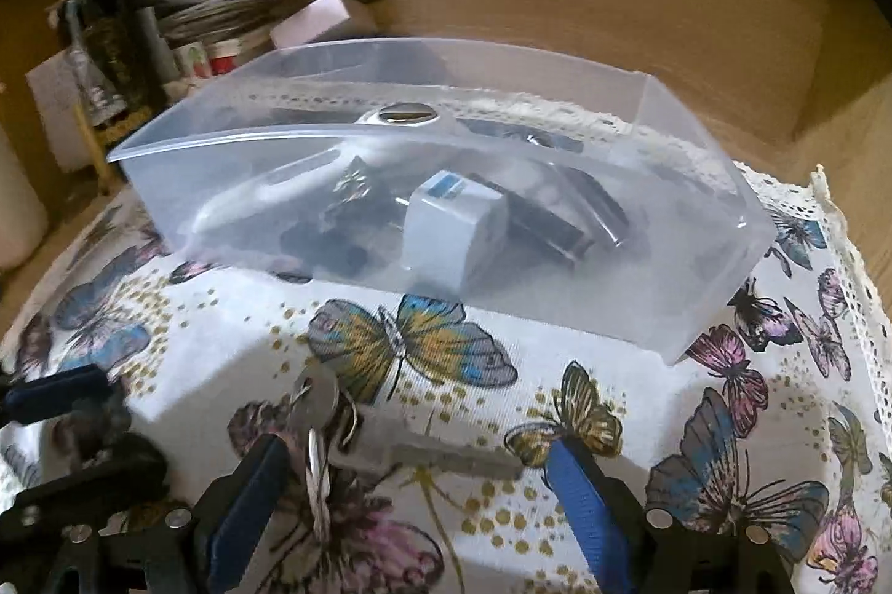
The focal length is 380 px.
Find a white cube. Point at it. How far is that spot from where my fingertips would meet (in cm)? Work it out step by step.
Where the fingertips would meet: at (420, 448), depth ≈ 12.9 cm
White cube: at (455, 230), depth ≈ 11.8 cm
Forward = object depth − fingertip depth = 11.8 − 12.9 = -1.1 cm
Right of the fingertips ≈ 1.1 cm
Down from the fingertips ≈ -7.3 cm
Distance = √(forward² + right² + down²) = √((-1.1)² + 1.1² + (-7.3)²) = 7.5 cm
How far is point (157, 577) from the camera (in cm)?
5.0
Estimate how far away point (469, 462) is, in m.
0.115
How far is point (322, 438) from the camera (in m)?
0.113
